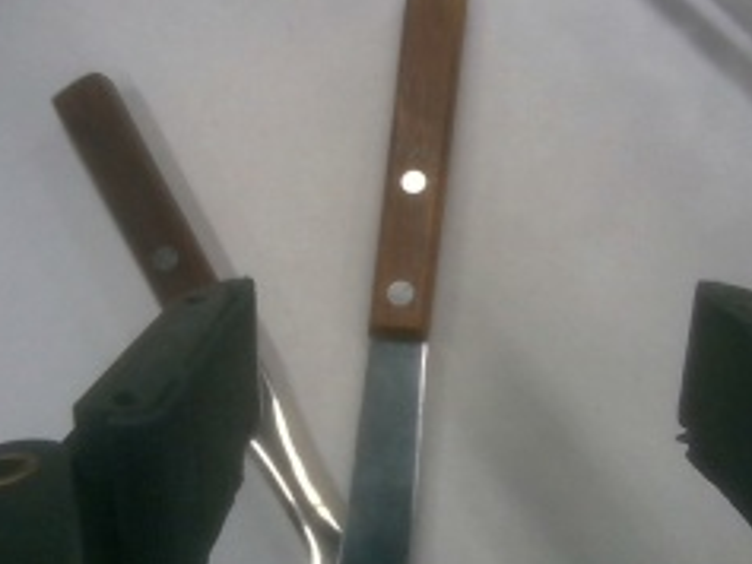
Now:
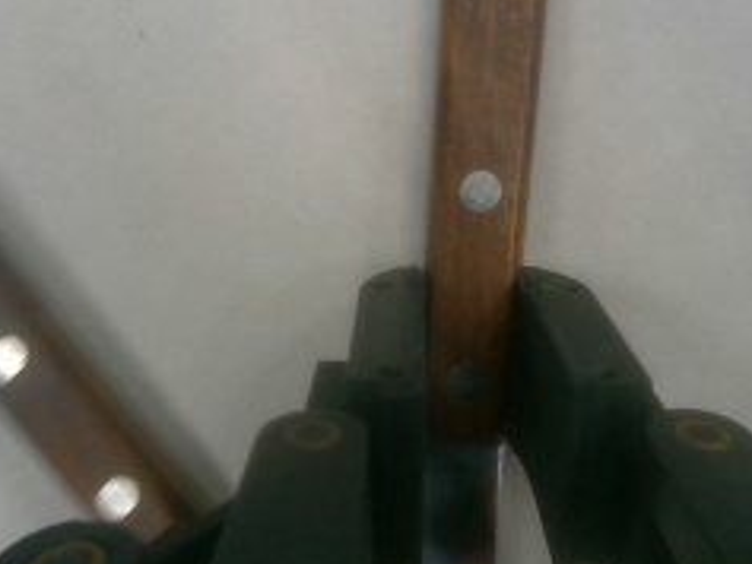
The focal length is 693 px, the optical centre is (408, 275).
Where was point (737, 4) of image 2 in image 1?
[569, 75]
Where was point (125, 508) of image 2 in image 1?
hidden
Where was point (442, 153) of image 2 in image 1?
[390, 155]
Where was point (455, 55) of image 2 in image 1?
[395, 103]
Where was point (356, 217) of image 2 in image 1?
[344, 210]
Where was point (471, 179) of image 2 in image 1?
[408, 167]
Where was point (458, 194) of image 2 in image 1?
[400, 176]
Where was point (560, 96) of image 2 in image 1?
[467, 132]
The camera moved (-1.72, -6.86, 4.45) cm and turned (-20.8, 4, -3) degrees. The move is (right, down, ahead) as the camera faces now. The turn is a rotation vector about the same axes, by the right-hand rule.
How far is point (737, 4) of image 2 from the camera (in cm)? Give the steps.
In image 1: (569, 75)
Lens distortion: small
With the camera's turn undone = (569, 75) rotated by (20.8, -4, 3) degrees = (564, -229)
Parallax in y = -229 - 4 = -233 px
Pixels from centre = -229 - 275 = -504 px
Depth = (focal length * move down - pixels from centre * move ahead) / parallax = (693 * (-6.86) - (-504) * 4.45) / (-233) = (-4753.98 - (-2242.8)) / (-233) = -2511.18 / (-233) = 10.8 cm
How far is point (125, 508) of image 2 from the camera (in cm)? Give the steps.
In image 1: hidden, so can't triangulate
Depth by eye ≈ 9.8 cm
